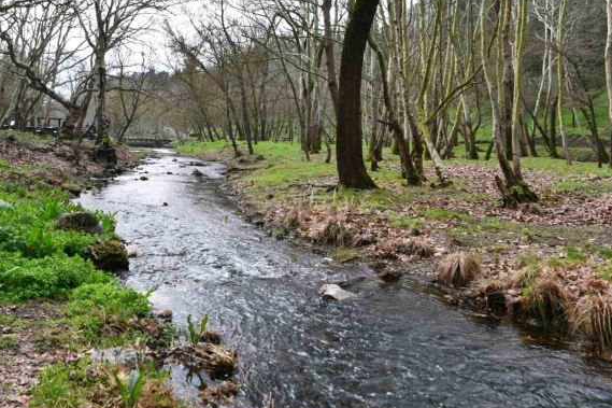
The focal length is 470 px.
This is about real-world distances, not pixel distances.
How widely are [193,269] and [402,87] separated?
10.7 metres

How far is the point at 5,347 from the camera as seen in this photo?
455 centimetres

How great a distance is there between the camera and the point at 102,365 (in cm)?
435

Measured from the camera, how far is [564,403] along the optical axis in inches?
192

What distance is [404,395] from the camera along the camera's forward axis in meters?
4.90

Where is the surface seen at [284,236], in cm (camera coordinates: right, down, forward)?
(-55, 80, 1169)

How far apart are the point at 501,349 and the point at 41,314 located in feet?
18.6

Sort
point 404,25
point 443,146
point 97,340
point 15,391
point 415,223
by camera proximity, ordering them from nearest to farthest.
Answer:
point 15,391 → point 97,340 → point 415,223 → point 404,25 → point 443,146

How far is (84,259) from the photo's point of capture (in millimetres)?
7797

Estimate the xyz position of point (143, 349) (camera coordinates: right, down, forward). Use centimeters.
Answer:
(-179, 159, 506)

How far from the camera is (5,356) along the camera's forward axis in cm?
434

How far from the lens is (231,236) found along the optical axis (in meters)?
11.6

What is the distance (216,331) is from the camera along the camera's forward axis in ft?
20.0

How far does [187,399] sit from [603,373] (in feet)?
14.9

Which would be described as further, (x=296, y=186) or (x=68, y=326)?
(x=296, y=186)

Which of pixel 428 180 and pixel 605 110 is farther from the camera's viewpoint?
pixel 605 110

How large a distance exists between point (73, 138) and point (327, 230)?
931 inches

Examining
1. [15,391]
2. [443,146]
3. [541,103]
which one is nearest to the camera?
[15,391]

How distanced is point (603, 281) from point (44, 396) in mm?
6938

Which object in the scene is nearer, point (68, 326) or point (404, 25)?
point (68, 326)

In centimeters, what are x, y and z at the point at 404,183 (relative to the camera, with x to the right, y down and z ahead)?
(332, -71, 1599)

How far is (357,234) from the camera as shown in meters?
10.7

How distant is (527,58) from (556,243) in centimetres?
4158
